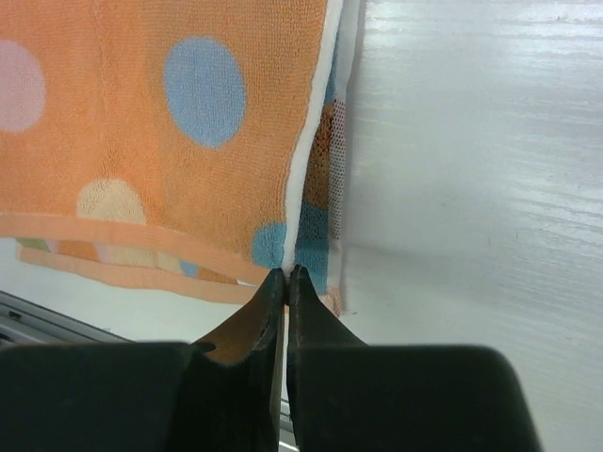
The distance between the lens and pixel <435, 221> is 16 cm.
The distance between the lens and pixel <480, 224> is 15 cm.
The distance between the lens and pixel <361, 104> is 15 cm.
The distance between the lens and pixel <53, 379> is 3 cm.
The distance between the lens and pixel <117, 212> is 21 cm.
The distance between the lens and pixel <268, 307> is 10 cm.
